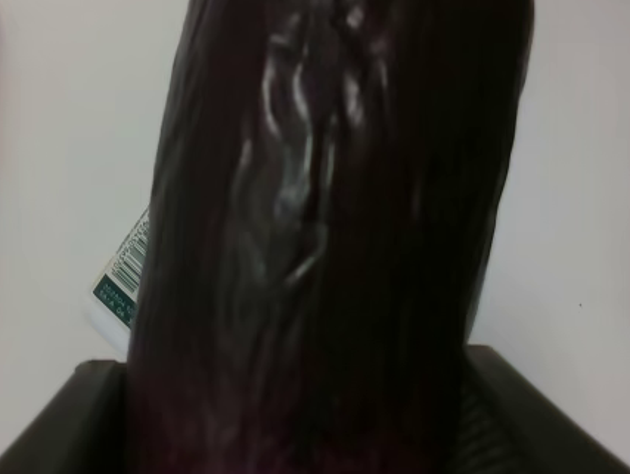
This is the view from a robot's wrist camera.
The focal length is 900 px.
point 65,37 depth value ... 37 cm
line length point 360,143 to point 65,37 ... 31 cm
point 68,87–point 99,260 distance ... 7 cm
